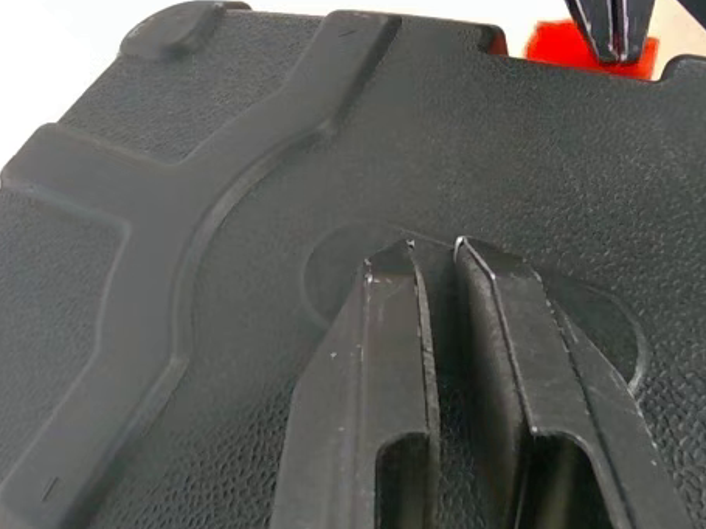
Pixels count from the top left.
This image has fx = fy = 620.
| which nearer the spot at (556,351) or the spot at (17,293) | The spot at (556,351). |
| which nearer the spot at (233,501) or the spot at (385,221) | The spot at (233,501). |
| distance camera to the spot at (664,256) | 4 inches. |
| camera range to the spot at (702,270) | 4 inches. |
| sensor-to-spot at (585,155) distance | 4 inches. |
